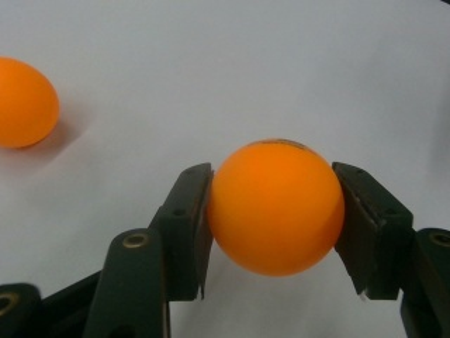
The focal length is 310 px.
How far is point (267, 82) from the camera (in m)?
0.205
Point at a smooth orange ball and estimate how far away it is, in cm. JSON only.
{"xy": [2, 100], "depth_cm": 12.4}
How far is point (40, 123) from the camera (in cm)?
13.6
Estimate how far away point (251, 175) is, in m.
0.070
